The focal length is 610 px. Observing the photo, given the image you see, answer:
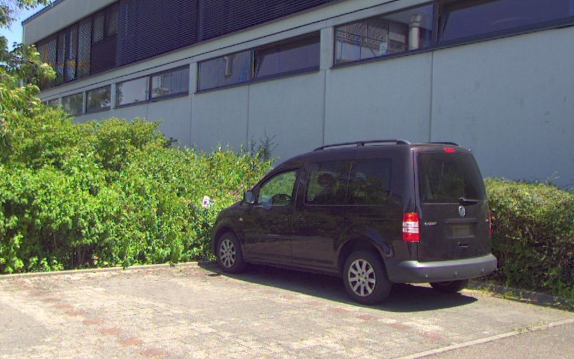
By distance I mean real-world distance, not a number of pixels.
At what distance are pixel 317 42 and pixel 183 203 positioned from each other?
238 inches

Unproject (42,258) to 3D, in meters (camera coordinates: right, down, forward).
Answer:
(-3.55, 1.12, 8.48)

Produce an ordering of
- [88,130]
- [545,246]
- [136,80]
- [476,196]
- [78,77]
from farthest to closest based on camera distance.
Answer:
[78,77]
[136,80]
[88,130]
[545,246]
[476,196]

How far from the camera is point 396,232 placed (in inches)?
279

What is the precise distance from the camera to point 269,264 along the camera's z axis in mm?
9773

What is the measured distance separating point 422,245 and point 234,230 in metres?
3.29

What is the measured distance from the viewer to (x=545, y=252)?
820 centimetres

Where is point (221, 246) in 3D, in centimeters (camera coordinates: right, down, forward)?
(-103, 100, 943)

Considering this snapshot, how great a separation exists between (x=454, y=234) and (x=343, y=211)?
124cm

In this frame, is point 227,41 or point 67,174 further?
point 227,41

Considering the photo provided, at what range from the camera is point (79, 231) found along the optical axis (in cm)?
862

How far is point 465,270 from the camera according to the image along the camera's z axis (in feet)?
24.8

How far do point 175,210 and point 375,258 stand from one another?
4123 millimetres

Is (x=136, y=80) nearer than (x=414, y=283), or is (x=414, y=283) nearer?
(x=414, y=283)

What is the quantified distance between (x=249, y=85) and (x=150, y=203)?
7335mm

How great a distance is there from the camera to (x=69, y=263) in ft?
29.8

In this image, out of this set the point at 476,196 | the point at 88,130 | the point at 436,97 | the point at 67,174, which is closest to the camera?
the point at 476,196

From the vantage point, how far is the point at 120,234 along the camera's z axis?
925 centimetres

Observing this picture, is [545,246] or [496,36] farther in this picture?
[496,36]

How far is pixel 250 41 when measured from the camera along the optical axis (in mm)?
16697

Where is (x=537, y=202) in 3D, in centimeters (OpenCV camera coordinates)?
(313, 28, 838)

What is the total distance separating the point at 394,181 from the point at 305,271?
263 cm

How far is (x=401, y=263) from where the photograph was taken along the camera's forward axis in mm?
6939
